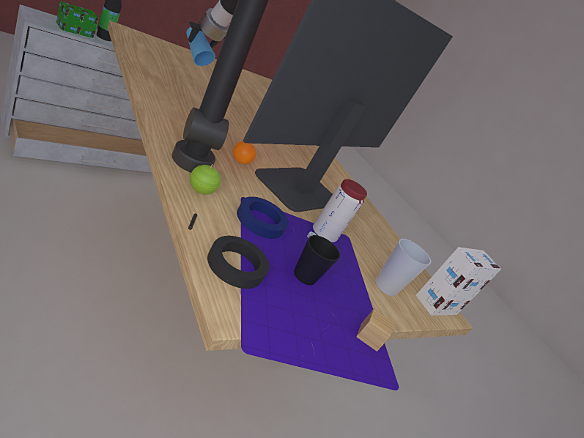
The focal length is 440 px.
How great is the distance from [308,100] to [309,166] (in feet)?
0.715

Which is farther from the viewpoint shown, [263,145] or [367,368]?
[263,145]

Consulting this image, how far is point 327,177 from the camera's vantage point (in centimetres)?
136.4

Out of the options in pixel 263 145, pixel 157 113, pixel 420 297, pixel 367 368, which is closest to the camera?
pixel 367 368

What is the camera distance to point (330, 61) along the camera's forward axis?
2.980ft

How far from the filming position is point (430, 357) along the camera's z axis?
6.485 ft

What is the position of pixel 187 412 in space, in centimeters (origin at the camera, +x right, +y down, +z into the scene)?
(-29.0, 53.6, 122.6)

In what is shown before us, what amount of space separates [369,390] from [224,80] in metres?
1.233

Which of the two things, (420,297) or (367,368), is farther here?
(420,297)

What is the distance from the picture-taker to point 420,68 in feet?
3.887

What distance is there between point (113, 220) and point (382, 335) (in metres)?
1.240

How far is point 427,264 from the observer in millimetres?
942

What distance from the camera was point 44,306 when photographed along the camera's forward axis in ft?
4.169

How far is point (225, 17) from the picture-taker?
1.233 meters

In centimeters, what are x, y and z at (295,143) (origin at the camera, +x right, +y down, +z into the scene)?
(0.9, -17.6, 102.8)

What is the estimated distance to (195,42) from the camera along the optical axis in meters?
1.303

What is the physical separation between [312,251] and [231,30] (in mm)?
481

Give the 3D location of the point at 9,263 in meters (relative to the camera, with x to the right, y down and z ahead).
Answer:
(-0.846, 0.133, 1.326)

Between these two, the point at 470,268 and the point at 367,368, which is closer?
the point at 367,368

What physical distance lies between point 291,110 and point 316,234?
0.290 metres

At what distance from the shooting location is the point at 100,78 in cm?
177.5

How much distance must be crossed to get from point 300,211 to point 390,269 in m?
0.266

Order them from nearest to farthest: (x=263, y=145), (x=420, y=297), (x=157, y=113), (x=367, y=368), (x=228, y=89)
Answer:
(x=367, y=368) → (x=228, y=89) → (x=420, y=297) → (x=157, y=113) → (x=263, y=145)
